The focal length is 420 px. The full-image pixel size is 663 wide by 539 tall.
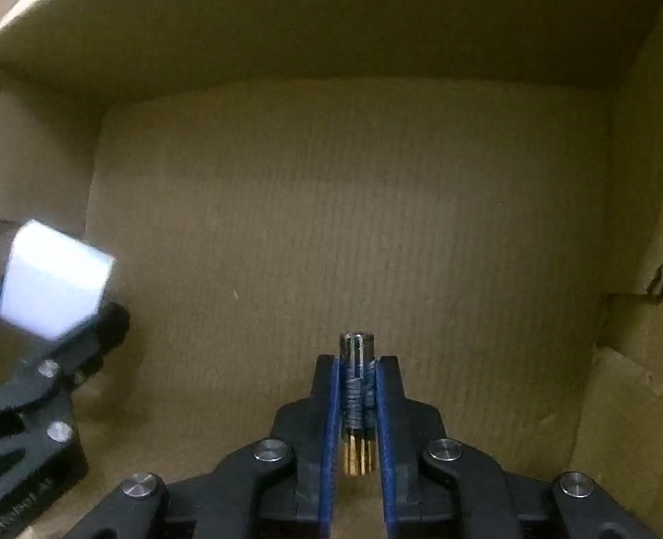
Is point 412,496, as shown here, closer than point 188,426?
Yes

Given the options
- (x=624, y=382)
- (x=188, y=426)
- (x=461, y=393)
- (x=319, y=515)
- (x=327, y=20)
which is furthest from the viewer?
(x=188, y=426)

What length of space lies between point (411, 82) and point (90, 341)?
159 millimetres

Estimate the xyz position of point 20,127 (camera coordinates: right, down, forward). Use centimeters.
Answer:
(-16.9, -7.4, 17.1)

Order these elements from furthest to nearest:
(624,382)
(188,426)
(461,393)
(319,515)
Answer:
(188,426) > (461,393) > (624,382) > (319,515)

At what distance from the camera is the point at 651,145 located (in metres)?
0.09

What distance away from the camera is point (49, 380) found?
10.8 centimetres

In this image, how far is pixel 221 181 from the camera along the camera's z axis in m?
0.19

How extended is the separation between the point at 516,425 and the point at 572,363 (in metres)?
0.03

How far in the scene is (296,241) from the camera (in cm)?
17.5

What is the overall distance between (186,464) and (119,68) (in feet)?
0.62

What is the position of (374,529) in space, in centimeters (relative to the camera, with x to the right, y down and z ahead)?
(1.6, 10.4, 14.5)

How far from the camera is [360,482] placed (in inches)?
6.06

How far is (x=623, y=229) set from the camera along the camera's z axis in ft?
0.37

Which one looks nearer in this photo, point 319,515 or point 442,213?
point 319,515

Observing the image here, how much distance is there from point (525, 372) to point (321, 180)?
111 millimetres

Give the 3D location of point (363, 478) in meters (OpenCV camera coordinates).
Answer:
(0.012, 0.084, 0.154)

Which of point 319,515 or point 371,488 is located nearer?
point 319,515

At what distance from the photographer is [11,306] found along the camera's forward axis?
0.13m

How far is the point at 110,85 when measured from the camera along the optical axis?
0.603 feet

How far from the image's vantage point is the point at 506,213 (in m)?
0.14

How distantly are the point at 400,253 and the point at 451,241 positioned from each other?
0.79 inches

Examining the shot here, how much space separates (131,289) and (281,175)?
10.4 centimetres
